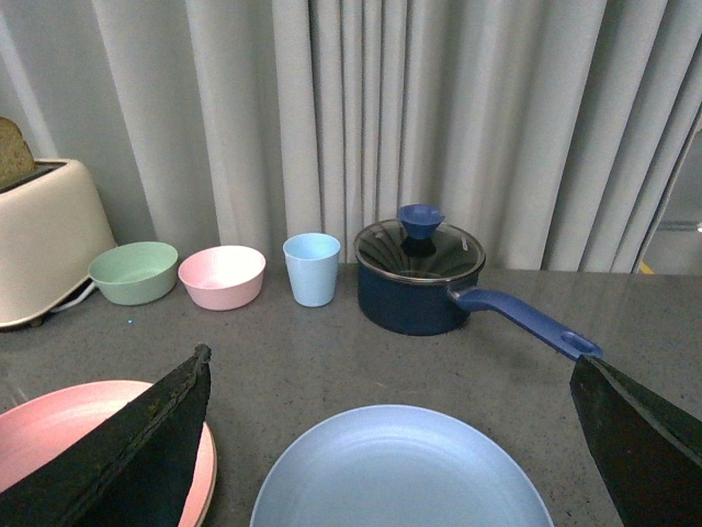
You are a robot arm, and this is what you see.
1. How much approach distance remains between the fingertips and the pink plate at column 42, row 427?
Approximately 19.7 centimetres.
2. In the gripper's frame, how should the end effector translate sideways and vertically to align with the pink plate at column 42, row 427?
Left by 29.6 centimetres, down by 25.9 centimetres.
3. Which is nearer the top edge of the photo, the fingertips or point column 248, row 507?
The fingertips.
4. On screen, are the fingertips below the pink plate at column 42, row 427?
No.
